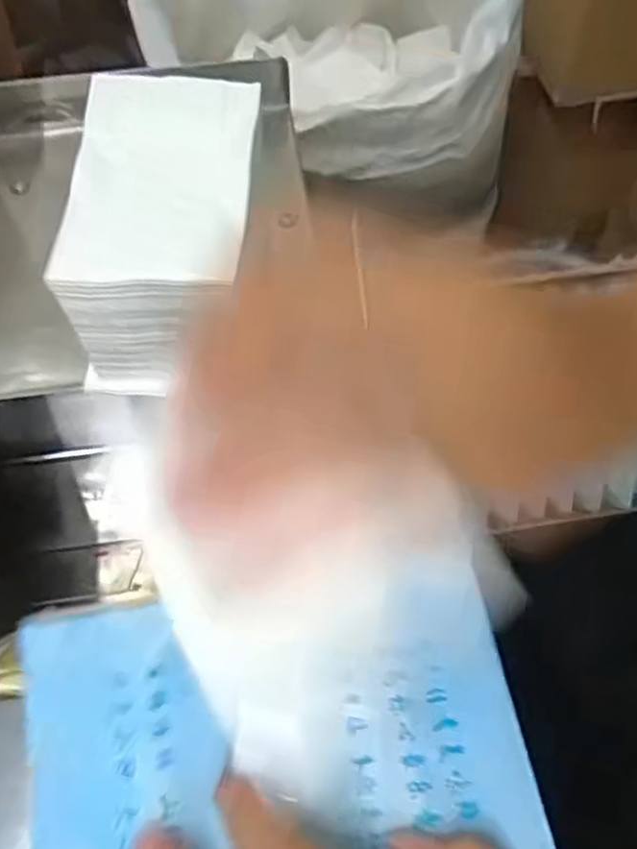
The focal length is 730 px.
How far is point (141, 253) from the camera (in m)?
0.26
